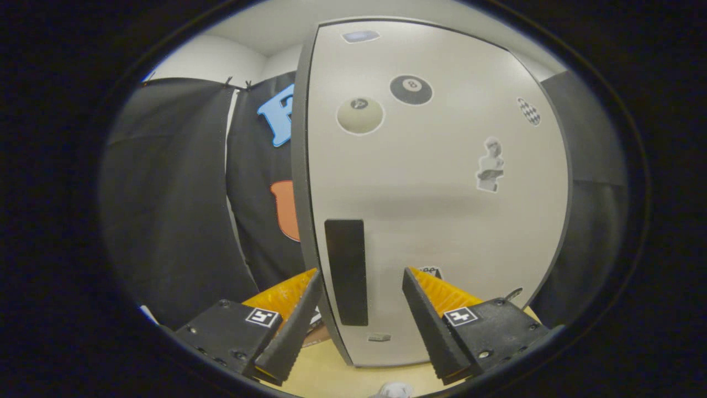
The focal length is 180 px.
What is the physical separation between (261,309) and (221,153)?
3.015 feet

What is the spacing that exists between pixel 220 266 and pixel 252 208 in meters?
0.388

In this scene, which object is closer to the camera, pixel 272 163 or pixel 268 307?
pixel 268 307

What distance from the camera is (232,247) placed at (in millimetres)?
686

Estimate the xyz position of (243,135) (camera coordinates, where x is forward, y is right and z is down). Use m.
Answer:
(0.713, -0.590, -0.385)

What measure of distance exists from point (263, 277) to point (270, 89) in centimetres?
116.5

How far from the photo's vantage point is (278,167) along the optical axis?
0.712 metres

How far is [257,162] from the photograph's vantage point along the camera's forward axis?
72.0cm

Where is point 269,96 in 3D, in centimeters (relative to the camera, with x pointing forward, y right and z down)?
(70.3, -47.9, -64.7)

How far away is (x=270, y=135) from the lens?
0.718 meters

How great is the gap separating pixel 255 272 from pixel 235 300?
246 mm

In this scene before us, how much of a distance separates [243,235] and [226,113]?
2.495 ft

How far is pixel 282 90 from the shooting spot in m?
0.698

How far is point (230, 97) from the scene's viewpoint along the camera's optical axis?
0.619 m

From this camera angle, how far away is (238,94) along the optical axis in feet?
2.252

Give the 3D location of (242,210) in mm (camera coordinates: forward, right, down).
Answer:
(722, -560, 51)

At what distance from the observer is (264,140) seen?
719mm

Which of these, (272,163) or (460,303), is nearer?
(460,303)

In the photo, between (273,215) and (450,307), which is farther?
(273,215)

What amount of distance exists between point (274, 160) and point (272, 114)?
0.290 metres

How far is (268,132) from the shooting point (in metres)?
0.718
